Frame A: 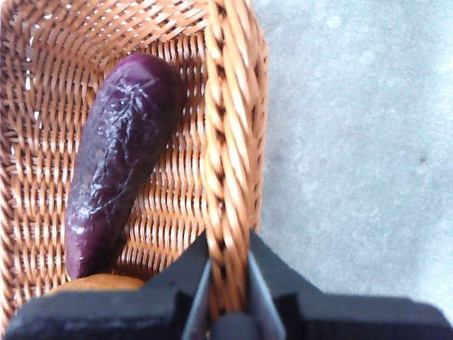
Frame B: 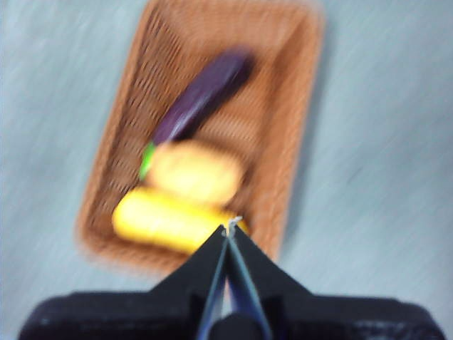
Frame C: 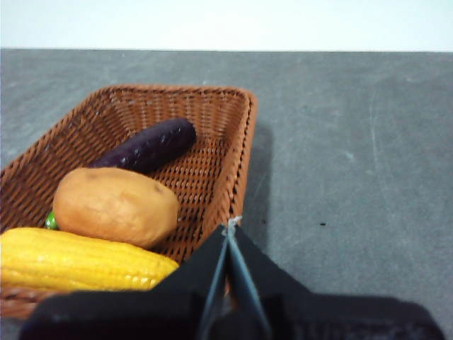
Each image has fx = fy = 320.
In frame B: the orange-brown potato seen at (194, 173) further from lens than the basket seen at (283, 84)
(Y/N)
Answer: N.
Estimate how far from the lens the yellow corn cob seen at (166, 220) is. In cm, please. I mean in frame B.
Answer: 31.0 cm.
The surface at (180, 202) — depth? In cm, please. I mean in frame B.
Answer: 31.8 cm.
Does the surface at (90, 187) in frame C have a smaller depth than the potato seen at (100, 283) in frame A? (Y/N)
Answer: N.
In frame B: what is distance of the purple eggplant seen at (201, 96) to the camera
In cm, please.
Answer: 33.9 cm.
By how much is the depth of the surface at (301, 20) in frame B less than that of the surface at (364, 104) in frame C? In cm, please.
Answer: 14.7 cm.
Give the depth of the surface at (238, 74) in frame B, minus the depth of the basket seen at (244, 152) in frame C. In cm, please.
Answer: 7.3 cm.
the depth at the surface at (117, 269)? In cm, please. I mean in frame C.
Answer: 19.2 cm.
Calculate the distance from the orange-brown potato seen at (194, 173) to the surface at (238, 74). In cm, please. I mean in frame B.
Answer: 12.3 cm.
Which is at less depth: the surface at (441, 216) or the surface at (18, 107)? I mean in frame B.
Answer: The surface at (441, 216).
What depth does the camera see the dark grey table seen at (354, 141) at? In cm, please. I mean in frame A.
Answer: 22.5 cm.
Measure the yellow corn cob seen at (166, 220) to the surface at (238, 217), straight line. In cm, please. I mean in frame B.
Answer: 7.7 cm.
